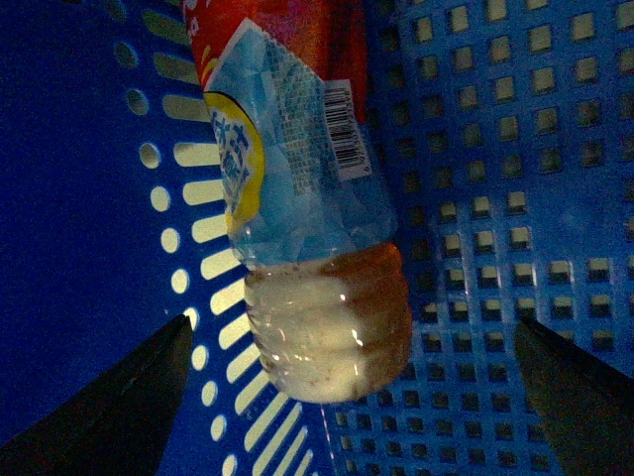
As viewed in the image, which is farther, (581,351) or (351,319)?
(351,319)

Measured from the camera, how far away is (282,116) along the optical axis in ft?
0.38

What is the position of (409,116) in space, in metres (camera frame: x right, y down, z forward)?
(0.037, -0.050, 0.156)

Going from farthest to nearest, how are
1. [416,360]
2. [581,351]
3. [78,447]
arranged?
[416,360], [581,351], [78,447]

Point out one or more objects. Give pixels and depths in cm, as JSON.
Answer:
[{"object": "drink", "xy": [308, 198], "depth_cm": 11.8}]

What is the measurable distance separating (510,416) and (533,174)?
10.4 cm

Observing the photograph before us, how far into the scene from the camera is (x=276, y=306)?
129 mm

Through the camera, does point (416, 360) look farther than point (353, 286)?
Yes

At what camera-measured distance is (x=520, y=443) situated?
172 millimetres

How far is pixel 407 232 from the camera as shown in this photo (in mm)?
166

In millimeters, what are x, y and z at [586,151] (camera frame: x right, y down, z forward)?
(96, -33, 140)

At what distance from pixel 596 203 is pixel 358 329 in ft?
0.33

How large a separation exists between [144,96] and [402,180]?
100 millimetres

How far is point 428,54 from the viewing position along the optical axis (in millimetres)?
149

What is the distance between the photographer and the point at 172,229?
130mm

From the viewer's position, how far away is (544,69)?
0.14 m

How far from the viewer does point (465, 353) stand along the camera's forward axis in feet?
0.56

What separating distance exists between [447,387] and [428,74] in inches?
5.23
